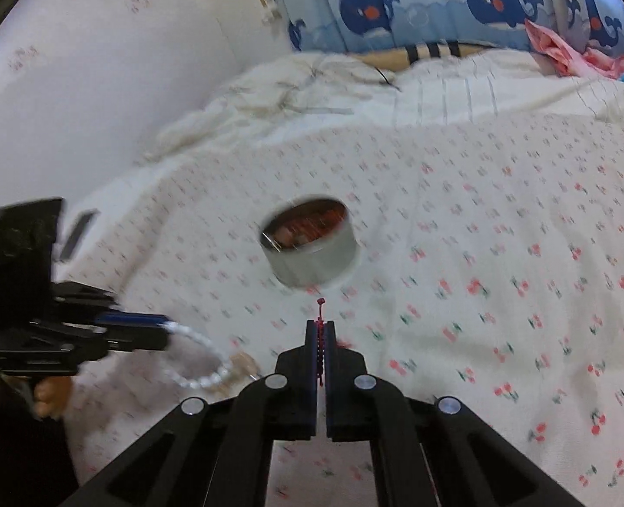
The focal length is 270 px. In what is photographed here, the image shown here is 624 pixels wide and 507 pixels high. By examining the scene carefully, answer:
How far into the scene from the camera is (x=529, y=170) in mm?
243

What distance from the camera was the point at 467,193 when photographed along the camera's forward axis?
266mm

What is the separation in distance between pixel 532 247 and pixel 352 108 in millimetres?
564

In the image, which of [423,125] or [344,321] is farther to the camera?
[423,125]

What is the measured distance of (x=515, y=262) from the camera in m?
0.177

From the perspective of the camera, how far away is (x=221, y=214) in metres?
0.434

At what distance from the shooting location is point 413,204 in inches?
11.31

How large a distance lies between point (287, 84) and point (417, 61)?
1.454 ft

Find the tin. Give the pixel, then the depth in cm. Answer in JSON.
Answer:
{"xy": [311, 248], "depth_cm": 24.1}

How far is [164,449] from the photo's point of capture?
0.160 feet

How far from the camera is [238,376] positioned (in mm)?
214

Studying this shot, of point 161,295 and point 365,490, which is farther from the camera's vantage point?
point 161,295

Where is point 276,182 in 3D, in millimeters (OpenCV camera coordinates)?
(-63, -124, 453)

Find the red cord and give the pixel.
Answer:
(320, 342)

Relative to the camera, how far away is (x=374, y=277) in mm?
236

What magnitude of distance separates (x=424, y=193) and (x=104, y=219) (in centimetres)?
60.9

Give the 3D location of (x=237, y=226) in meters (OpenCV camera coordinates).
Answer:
(-0.111, -0.041, 0.391)

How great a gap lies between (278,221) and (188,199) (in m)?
0.363
